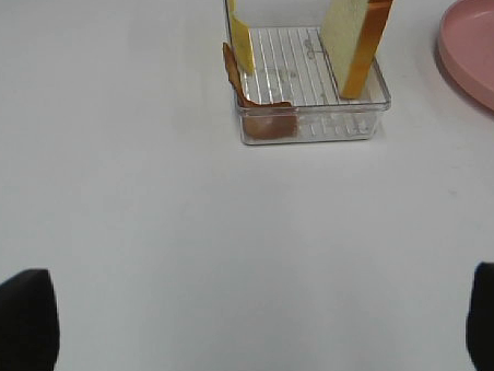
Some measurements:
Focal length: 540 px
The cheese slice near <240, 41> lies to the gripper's left.
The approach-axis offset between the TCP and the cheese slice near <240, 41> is 45 centimeters.
